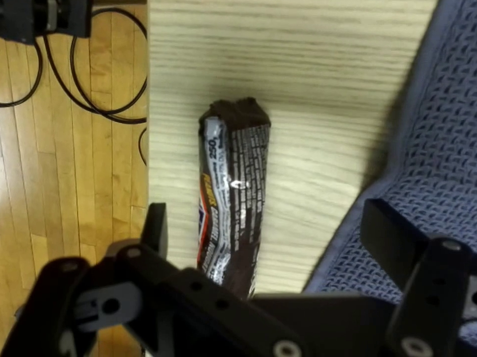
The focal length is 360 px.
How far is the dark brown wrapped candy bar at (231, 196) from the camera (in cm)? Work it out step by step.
True span ≈ 3.1 cm
Edge pixels: (200, 195), (265, 199)
Span in the image = √((265 − 200)² + (199 − 195)²) = 65 px
Distance = focal length × true span / span in the image = 360 × 3.1 / 65 = 17.2 cm
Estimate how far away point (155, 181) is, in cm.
20.3
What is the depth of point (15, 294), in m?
1.428
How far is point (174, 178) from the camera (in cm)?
20.0
